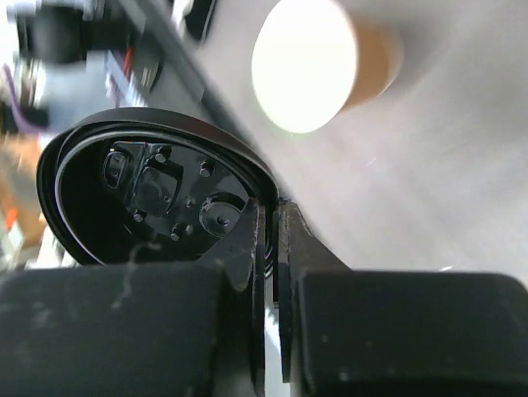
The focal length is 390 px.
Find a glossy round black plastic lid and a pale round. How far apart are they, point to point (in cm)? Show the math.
Glossy round black plastic lid: pixel (140, 184), depth: about 15.3 cm
Pale round: pixel (304, 61), depth: about 26.5 cm
Gap in the image plane: about 10.6 cm
Depth gap = 26.5 - 15.3 = 11.2 cm
Distance = sqrt(gap in the image plane^2 + depth gap^2) = sqrt(10.6^2 + 11.2^2) = 15.4 cm
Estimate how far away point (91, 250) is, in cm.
15.6
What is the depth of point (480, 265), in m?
0.306
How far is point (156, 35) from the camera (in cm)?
54.4
